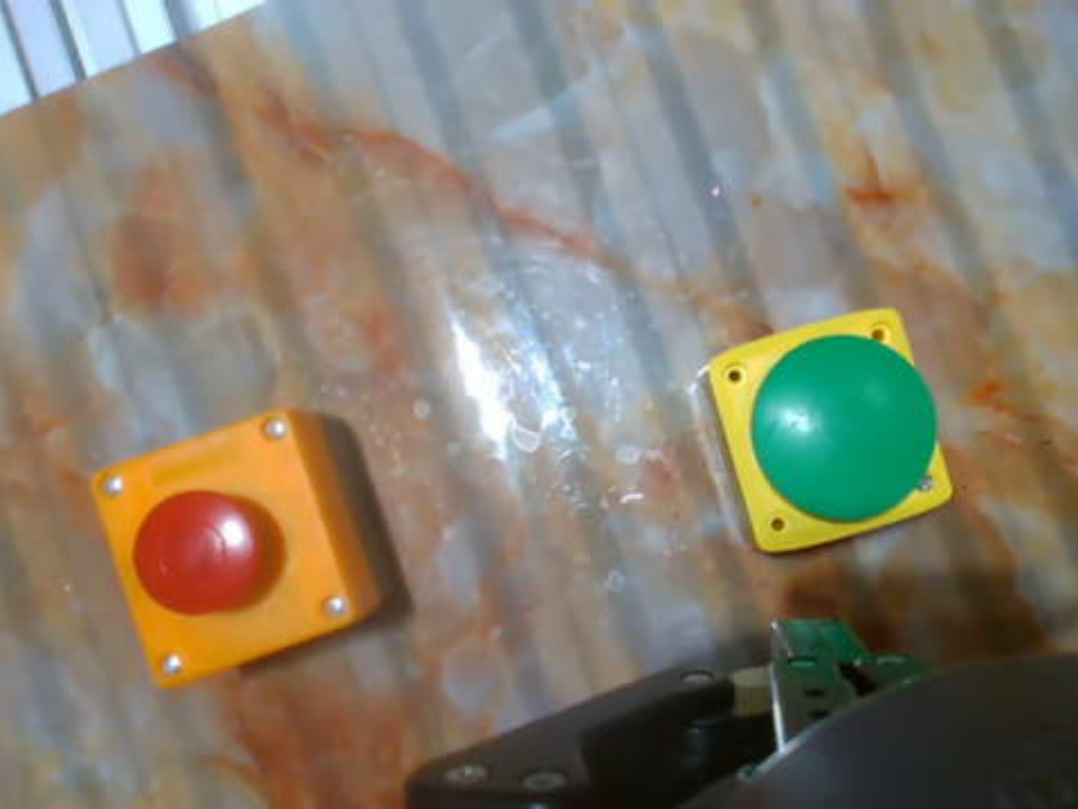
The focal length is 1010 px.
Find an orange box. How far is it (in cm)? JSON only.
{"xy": [250, 473], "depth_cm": 34.9}
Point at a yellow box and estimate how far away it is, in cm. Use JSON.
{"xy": [789, 529], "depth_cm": 34.9}
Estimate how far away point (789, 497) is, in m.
0.332
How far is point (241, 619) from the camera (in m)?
0.346
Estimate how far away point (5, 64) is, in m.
0.424
